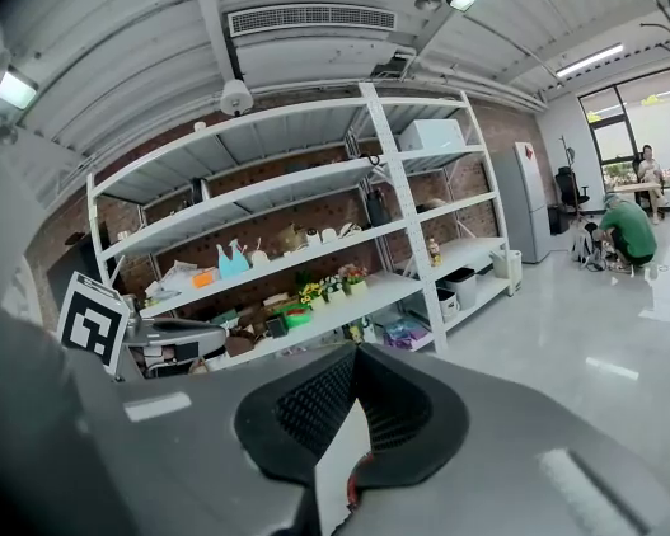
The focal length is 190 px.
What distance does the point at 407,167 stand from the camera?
4.664ft

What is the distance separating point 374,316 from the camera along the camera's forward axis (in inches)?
68.17

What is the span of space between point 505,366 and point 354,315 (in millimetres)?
990

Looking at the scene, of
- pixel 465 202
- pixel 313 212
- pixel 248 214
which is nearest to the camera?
pixel 465 202

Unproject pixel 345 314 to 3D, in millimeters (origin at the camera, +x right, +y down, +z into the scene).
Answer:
(55, 265, 1082)

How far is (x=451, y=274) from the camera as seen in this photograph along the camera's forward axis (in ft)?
4.377

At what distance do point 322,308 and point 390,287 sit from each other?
0.477m

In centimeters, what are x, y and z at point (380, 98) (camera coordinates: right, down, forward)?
(25.6, -108.2, 94.7)

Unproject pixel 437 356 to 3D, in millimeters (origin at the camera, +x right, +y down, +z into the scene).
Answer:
(713, 643, 1183)

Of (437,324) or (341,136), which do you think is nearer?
(437,324)

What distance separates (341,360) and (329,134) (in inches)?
65.43

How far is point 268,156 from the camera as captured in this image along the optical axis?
141.2cm

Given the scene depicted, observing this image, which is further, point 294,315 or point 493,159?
point 493,159

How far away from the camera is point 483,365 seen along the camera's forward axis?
920mm

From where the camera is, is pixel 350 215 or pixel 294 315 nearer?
pixel 294 315

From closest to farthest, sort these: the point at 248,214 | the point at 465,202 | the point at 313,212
the point at 465,202 → the point at 248,214 → the point at 313,212

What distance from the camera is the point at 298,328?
1094 mm

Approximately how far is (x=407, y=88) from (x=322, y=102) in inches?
63.30

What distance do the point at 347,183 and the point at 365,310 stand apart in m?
0.957

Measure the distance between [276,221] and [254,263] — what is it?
2.024 feet

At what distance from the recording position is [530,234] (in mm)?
1546

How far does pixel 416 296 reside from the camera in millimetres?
1559

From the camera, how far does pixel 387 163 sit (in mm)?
1001
